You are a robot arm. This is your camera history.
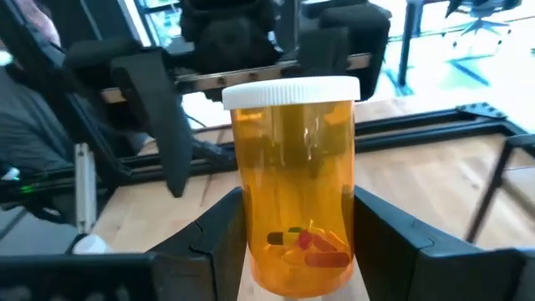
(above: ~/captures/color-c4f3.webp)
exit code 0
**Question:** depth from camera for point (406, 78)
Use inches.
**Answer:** About 101.6 inches.

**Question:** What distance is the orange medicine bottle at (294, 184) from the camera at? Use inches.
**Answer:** About 3.3 inches.

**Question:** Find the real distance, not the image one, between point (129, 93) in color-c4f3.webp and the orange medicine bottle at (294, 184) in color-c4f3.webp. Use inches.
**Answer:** The distance is about 4.6 inches.

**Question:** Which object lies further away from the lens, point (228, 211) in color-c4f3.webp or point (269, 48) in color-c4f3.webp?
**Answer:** It's point (269, 48) in color-c4f3.webp.

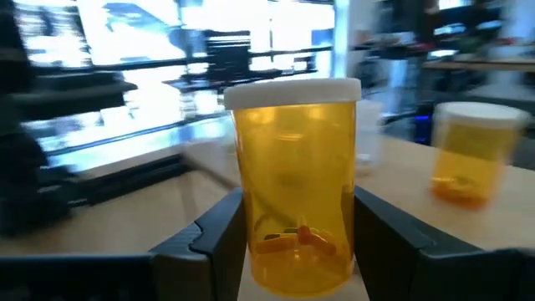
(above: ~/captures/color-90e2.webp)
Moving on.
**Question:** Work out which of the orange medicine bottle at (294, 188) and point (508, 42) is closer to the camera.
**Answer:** The closer one is the orange medicine bottle at (294, 188).

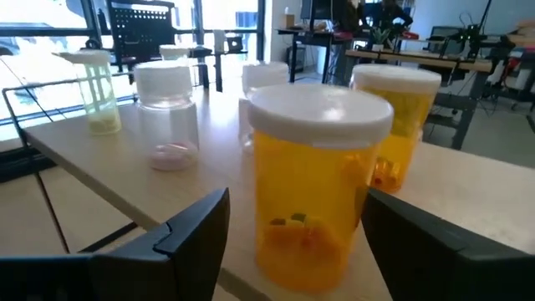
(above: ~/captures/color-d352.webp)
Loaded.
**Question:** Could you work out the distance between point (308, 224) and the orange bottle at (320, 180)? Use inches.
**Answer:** Estimated: 0.7 inches.

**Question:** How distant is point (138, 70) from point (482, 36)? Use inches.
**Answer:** Approximately 124.9 inches.

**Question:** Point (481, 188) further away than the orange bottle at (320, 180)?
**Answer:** Yep.

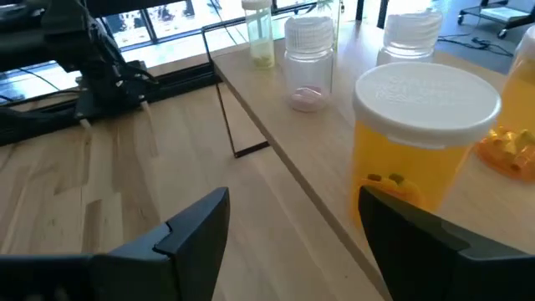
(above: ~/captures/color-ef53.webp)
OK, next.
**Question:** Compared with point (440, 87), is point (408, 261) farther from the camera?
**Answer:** Nope.

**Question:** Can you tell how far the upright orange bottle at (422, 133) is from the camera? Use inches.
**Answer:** 3.2 inches, roughly.

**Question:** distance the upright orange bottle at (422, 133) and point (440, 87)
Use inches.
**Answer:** Roughly 1.0 inches in a straight line.

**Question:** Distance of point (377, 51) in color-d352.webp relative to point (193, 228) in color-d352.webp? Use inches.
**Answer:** Best guess: 116.2 inches.

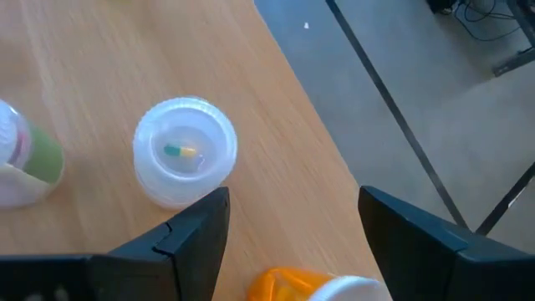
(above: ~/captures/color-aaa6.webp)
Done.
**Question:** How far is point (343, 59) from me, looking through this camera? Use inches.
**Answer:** It's about 64.8 inches away.

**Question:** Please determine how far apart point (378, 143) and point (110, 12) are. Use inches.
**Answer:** approx 62.5 inches

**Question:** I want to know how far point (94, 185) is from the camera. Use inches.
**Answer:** Roughly 5.0 inches from the viewpoint.

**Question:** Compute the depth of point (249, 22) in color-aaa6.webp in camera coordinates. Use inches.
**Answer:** It's 7.3 inches away.

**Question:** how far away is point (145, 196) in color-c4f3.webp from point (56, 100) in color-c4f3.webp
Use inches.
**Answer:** It comes to 8.2 inches.

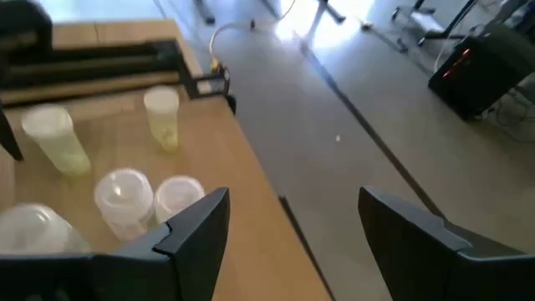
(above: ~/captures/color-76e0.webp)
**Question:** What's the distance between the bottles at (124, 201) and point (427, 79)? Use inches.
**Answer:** Around 114.7 inches.

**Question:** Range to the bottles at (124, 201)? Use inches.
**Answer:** It's 6.5 inches away.

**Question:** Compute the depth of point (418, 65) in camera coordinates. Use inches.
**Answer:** 103.7 inches, roughly.

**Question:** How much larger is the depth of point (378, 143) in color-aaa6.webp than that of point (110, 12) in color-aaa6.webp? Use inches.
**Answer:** The gap is 56.0 inches.

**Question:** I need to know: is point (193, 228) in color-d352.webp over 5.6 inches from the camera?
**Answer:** Nope.

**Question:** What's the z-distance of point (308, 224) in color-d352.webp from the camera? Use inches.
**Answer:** Somewhere near 3.3 inches.

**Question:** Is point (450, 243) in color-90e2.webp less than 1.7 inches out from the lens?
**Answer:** Nope.

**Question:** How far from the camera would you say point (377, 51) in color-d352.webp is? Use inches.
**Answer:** Point (377, 51) in color-d352.webp sits about 104.1 inches away.

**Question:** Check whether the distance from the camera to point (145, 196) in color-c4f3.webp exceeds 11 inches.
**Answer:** Yep.

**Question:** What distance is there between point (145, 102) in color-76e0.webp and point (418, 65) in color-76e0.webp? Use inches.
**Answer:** About 117.0 inches apart.

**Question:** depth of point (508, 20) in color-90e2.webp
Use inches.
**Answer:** That's 100.7 inches.

